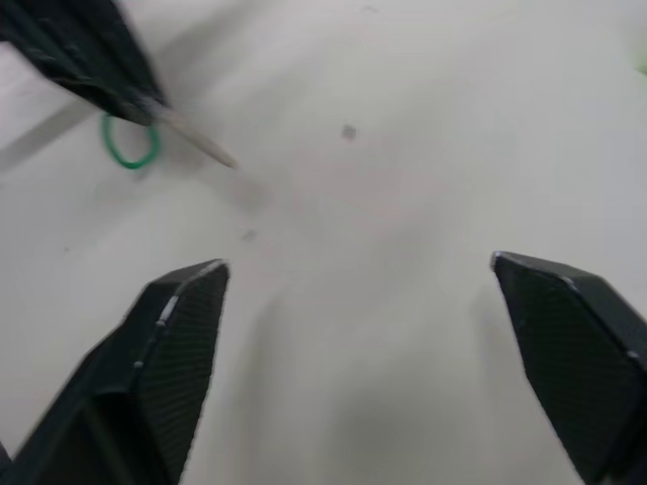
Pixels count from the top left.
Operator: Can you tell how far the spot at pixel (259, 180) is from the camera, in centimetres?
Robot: 15.9 cm
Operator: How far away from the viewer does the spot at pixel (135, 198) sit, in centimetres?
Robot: 15.9 cm
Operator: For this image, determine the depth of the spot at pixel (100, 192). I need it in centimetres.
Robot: 16.3 cm
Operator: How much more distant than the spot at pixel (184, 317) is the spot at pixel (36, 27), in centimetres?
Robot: 4.8 cm
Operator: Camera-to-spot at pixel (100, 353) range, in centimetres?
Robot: 6.1 cm
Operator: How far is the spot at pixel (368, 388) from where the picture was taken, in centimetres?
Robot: 11.6 cm
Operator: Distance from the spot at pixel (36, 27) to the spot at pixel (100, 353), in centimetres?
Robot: 11.4 cm
